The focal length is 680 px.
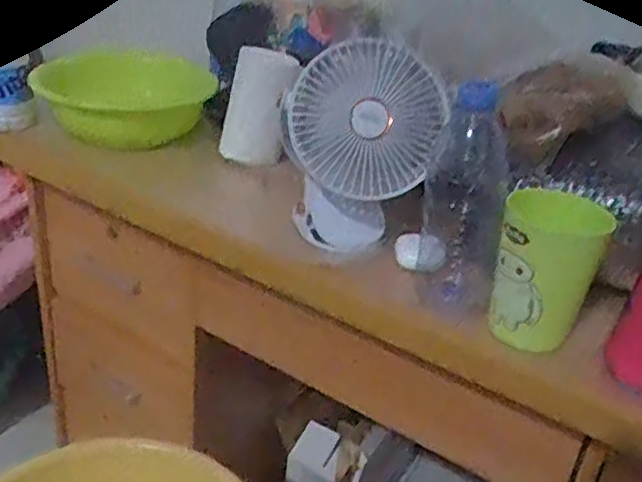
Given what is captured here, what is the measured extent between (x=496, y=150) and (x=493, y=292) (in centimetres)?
11.9

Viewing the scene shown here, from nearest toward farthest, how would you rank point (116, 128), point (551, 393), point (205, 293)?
point (551, 393) → point (205, 293) → point (116, 128)

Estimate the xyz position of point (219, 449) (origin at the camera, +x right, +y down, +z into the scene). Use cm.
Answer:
(-18.1, 37.2, 121.2)

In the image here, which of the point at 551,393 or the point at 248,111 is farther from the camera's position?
the point at 248,111

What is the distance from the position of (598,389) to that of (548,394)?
0.135ft

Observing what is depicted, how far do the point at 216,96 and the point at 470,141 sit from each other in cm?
48.3

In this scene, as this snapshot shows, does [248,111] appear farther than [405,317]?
Yes

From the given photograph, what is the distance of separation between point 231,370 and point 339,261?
56.8cm

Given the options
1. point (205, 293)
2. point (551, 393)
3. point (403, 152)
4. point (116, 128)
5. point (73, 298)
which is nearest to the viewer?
point (551, 393)

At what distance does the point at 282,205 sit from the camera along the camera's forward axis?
837 mm

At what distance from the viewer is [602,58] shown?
75.6cm

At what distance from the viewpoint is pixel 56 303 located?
3.386ft

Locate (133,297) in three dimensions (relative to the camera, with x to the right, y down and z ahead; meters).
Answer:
(-0.255, 0.077, 0.921)

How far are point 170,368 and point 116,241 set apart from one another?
18.7 centimetres

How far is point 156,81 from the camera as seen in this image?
2.984ft

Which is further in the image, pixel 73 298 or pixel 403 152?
pixel 73 298

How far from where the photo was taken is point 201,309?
831 millimetres

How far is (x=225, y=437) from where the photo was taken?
1.22 m

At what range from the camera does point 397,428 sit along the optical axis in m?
0.72

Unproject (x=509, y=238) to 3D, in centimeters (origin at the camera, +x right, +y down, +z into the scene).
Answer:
(14.9, -0.2, 53.6)

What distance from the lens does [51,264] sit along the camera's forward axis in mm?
1004

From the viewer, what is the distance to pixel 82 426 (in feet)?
3.60

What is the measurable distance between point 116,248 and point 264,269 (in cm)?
26.0
